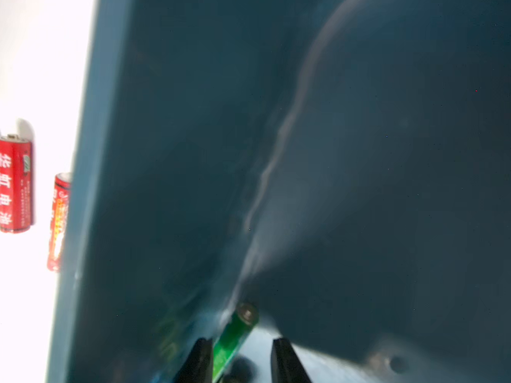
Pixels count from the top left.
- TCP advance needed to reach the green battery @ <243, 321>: 9mm
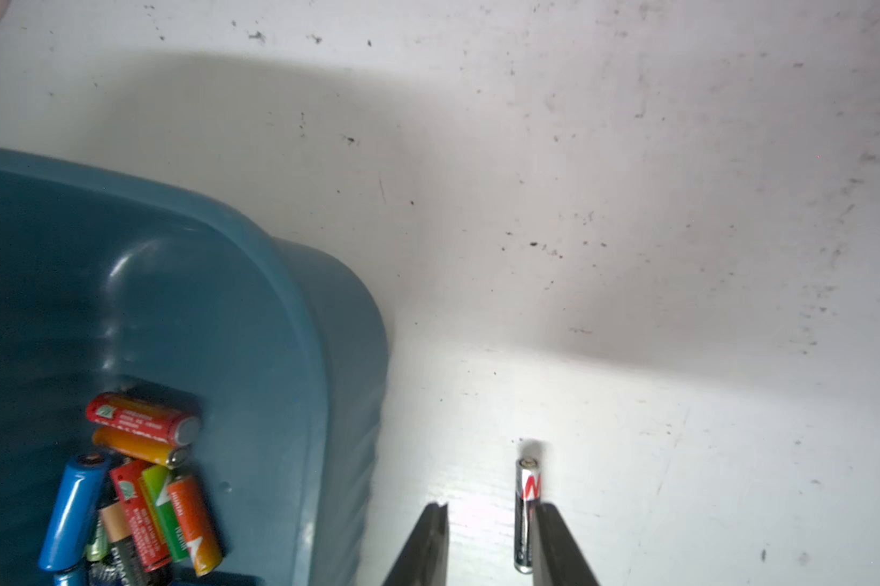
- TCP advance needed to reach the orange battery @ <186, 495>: 51mm
